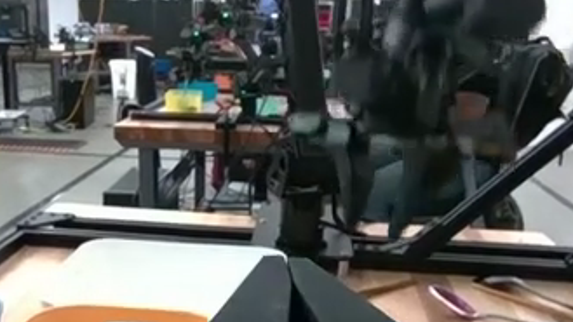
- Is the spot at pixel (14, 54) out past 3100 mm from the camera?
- Yes.
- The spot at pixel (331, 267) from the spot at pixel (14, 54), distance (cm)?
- Roughly 532.4 cm.
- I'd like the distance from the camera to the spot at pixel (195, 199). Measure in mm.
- Roughly 2661 mm.
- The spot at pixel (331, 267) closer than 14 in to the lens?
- No.
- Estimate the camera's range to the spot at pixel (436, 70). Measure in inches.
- Roughly 17.7 in.
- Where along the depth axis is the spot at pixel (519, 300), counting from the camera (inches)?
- Roughly 25.5 in.
